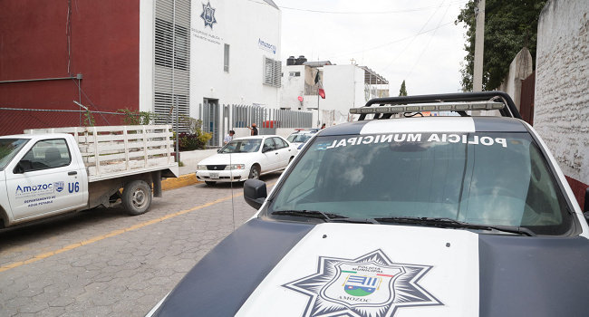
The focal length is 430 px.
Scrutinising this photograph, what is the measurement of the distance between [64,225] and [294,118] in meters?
23.7

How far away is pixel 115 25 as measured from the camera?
56.3 ft

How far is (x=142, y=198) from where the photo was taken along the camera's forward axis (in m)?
8.65

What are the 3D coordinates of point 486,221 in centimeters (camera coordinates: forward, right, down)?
(229, 102, 34)

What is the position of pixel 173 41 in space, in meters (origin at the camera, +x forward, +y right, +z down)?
(18.58, -5.24, -5.09)

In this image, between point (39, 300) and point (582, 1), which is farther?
point (582, 1)

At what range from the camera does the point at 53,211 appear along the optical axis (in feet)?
21.9

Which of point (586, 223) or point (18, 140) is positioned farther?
point (18, 140)

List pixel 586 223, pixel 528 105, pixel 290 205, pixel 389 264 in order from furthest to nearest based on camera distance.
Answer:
pixel 528 105, pixel 290 205, pixel 586 223, pixel 389 264

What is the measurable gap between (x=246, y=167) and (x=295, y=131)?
9.49 meters

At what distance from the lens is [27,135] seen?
22.8ft

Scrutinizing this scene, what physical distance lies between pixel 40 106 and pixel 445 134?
2085 centimetres

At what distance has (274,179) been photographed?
14.0 metres

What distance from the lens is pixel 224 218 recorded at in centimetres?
789

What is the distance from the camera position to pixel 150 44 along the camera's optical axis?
17594 millimetres

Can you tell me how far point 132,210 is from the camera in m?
8.26

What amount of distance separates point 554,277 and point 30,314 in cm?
421

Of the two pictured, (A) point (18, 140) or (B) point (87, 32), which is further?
(B) point (87, 32)

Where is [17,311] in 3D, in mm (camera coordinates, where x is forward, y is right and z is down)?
(4008, -2588, 1428)

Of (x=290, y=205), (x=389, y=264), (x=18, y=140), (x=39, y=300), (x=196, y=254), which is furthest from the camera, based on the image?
(x=18, y=140)

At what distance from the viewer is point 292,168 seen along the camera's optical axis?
3.13 meters

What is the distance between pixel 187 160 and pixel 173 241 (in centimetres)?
1051

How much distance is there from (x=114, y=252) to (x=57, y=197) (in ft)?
5.38
